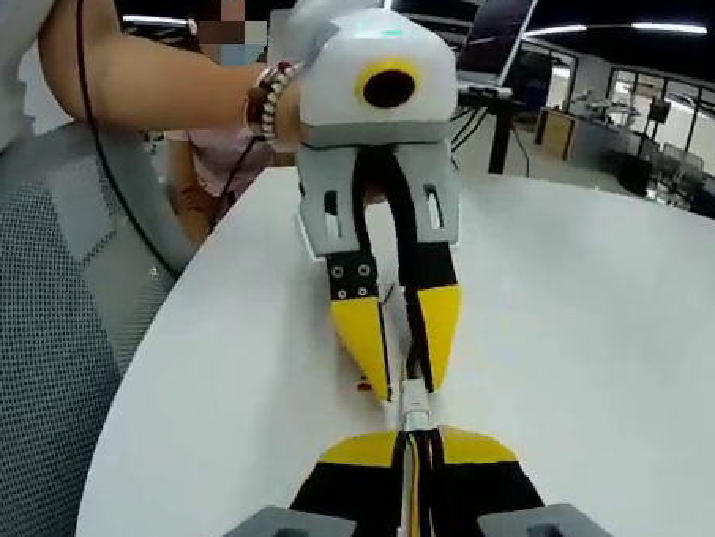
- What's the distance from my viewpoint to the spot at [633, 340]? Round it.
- Maybe 20cm.
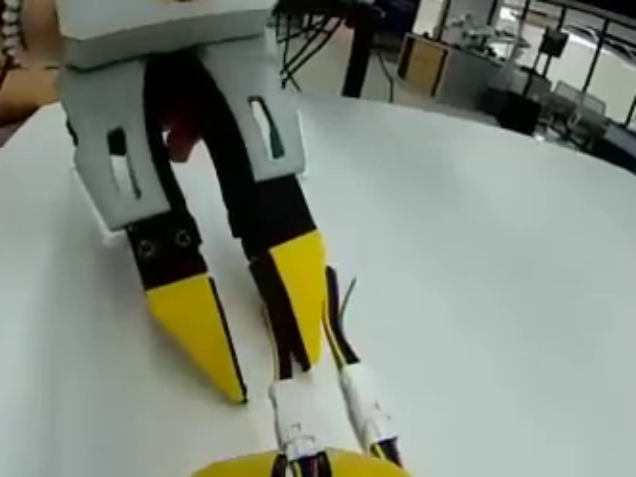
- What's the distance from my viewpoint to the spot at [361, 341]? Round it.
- Maybe 17cm.
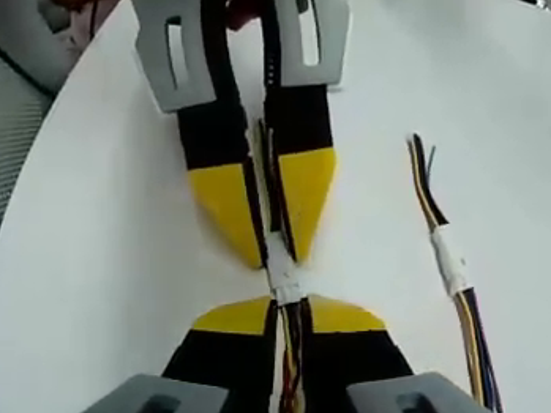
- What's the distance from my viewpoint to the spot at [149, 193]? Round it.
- Maybe 16cm.
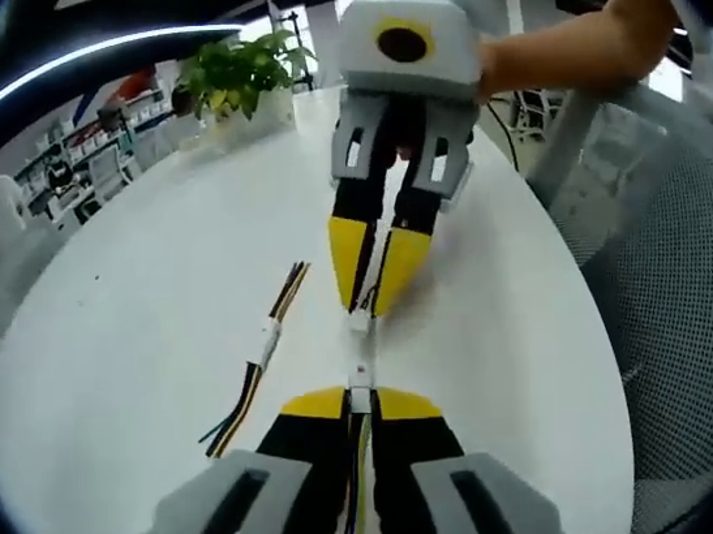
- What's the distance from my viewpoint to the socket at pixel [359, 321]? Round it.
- Maybe 14cm.
